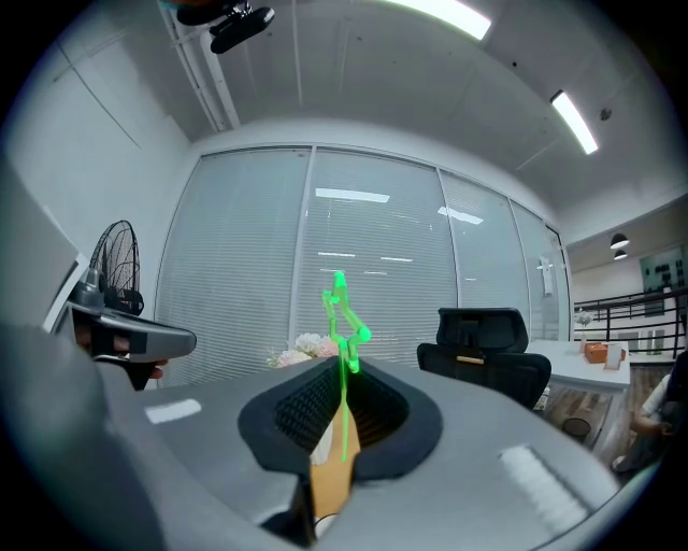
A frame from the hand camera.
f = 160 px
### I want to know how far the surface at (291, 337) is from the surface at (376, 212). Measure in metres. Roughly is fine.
0.96 m

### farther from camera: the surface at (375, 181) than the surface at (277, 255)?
yes

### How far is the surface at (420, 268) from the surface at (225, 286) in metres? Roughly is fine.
1.26 m

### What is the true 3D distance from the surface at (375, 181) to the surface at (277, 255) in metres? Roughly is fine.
0.89 m

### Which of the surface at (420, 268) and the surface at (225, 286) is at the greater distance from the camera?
the surface at (420, 268)

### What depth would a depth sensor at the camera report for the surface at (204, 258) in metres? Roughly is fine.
0.89 m

